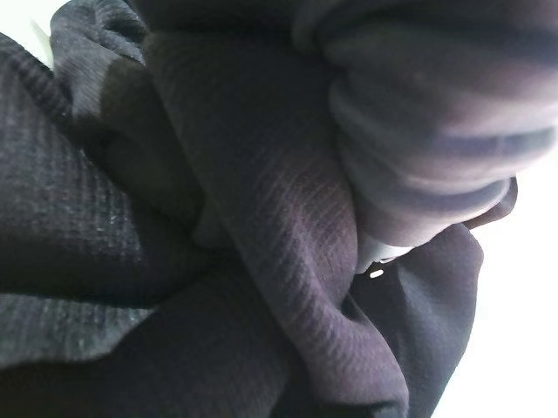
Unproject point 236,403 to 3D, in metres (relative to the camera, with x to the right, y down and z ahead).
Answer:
(-0.009, 0.035, 0.053)

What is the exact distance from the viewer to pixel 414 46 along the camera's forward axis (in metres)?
0.047

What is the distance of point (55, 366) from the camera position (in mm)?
46

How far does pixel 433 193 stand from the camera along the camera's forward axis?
61mm

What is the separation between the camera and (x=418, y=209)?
63mm

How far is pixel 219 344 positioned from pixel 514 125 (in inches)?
2.75

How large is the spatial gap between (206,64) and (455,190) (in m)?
0.059

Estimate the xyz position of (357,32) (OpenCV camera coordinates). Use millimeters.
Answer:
(13, -36, 51)

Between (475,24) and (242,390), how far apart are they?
3.00 inches

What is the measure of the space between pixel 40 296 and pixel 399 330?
0.303ft

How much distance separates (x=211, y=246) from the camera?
6.4cm

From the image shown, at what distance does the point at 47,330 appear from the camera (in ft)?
0.172

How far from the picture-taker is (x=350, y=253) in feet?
0.210

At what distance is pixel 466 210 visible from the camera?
6.3 cm

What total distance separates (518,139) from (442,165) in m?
0.014

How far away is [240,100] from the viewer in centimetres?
5.7

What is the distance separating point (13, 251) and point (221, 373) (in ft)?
0.152

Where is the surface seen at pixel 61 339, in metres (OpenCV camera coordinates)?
(-0.043, 0.022, 0.052)
